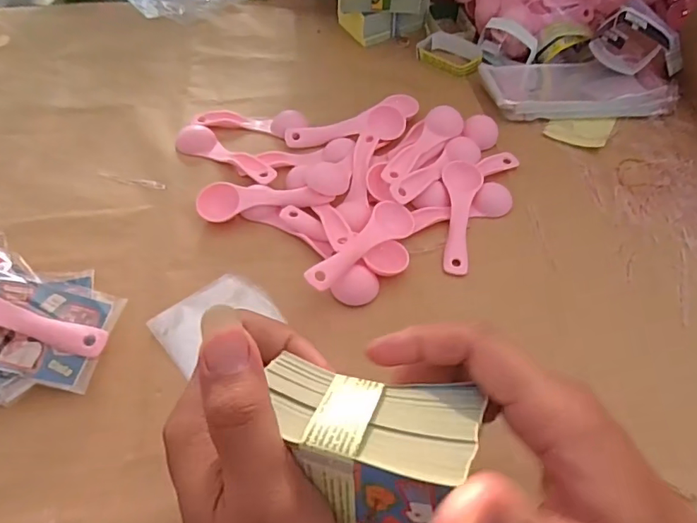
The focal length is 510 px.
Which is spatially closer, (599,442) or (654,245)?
(599,442)

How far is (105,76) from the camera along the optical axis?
0.560m

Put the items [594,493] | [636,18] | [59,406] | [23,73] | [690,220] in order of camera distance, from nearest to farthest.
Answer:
[594,493] < [59,406] < [690,220] < [636,18] < [23,73]

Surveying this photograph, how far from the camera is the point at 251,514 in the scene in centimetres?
17.5

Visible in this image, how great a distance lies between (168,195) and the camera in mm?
455

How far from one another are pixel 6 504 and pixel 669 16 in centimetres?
81.0

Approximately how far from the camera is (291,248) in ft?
1.359

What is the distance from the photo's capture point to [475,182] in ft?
1.455

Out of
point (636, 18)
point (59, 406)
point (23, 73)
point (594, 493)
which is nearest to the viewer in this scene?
point (594, 493)

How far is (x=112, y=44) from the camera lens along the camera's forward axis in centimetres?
59.8

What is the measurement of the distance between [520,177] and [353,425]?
1.126ft

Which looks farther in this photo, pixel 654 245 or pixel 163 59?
pixel 163 59

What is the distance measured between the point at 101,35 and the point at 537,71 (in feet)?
1.652

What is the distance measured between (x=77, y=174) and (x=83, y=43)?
0.711 ft

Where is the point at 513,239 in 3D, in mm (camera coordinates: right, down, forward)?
(139, -19, 418)

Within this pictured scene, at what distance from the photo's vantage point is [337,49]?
60.0 cm

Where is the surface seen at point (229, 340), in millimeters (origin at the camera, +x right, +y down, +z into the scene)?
(-43, 29, 187)

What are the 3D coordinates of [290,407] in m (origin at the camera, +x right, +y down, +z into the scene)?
(-0.022, 0.056, 0.197)

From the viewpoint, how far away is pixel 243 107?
20.50 inches

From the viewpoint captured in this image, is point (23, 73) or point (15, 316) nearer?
point (15, 316)

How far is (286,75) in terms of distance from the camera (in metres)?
0.560

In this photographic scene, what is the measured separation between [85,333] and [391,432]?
0.255m

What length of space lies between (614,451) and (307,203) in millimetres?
311
